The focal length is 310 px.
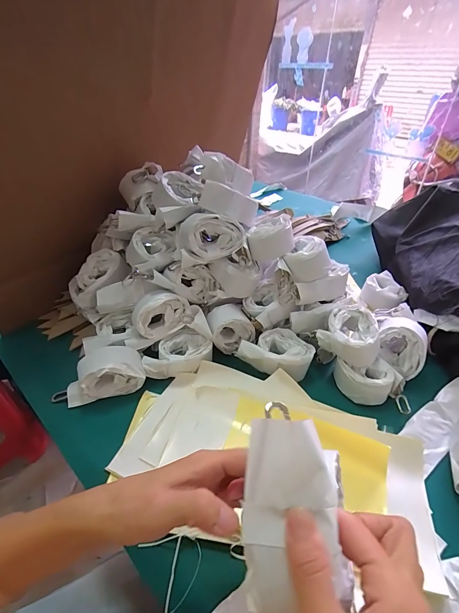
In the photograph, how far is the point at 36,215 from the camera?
19.59 inches

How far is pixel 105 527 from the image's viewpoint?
20.6 cm

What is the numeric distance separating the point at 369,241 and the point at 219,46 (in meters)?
0.676

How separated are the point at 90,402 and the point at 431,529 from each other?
18.34 inches

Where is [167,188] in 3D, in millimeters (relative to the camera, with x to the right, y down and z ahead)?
(-105, -198, 526)

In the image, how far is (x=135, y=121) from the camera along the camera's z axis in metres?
0.930

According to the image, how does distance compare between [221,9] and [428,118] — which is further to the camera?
[428,118]

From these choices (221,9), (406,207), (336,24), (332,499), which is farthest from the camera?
(336,24)

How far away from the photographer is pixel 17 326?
611 mm

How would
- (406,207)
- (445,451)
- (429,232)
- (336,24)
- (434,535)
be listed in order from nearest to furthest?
(434,535) < (445,451) < (429,232) < (406,207) < (336,24)

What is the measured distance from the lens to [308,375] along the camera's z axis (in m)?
0.534

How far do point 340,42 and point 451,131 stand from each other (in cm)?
97.6

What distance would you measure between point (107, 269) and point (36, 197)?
0.536 feet

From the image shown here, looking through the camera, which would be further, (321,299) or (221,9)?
(221,9)

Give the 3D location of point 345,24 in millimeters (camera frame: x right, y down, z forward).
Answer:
(757, -1845, 2052)

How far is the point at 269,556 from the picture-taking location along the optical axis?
176mm

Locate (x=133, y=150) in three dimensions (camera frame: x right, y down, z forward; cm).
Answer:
(-32.9, -53.6, 107.8)

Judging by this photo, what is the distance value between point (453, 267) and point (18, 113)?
2.364ft

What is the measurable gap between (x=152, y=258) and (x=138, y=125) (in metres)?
0.639

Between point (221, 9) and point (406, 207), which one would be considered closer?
point (221, 9)

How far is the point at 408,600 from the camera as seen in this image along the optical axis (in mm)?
148

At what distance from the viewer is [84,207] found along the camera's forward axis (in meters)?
0.567

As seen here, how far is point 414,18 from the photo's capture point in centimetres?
182.3
